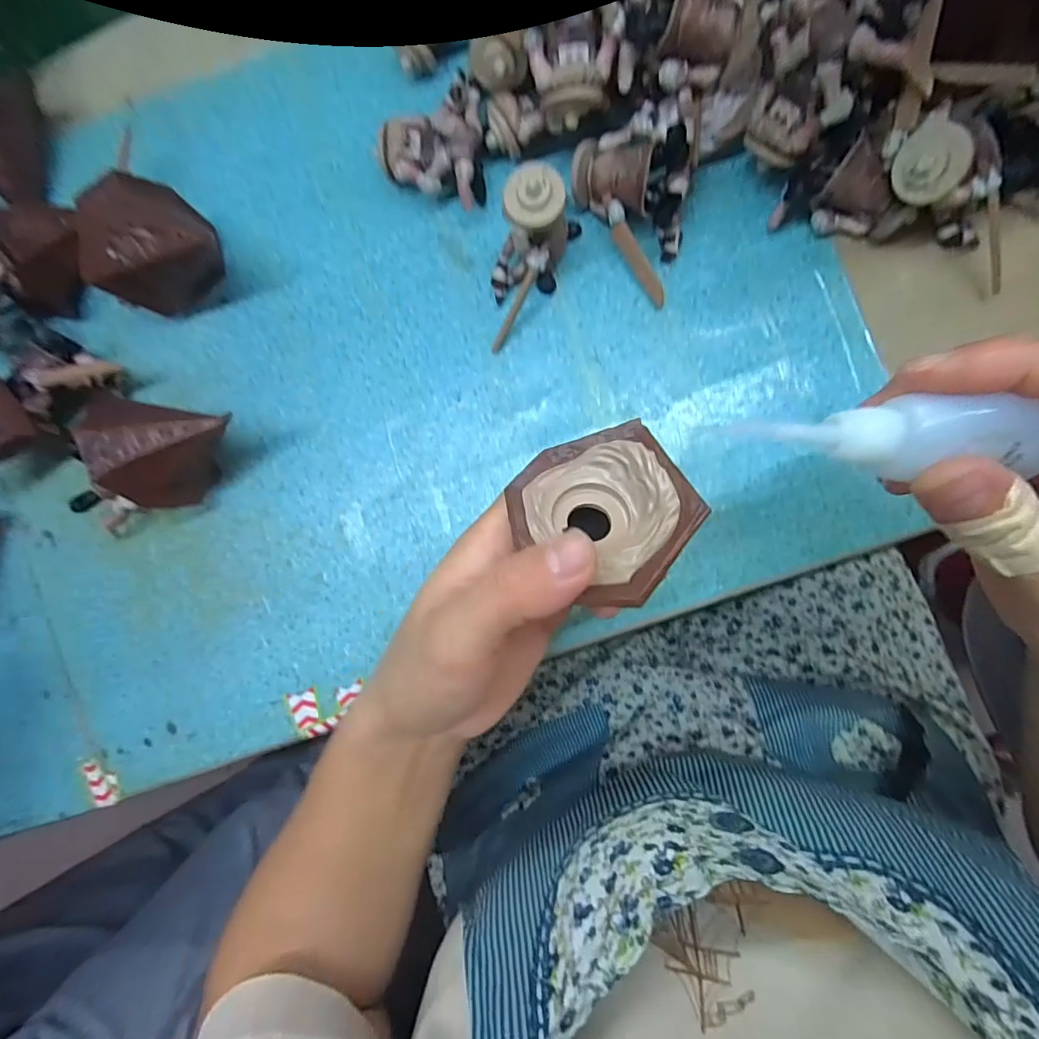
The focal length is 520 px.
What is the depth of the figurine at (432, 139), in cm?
27.5
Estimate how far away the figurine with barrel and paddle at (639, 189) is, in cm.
25.5
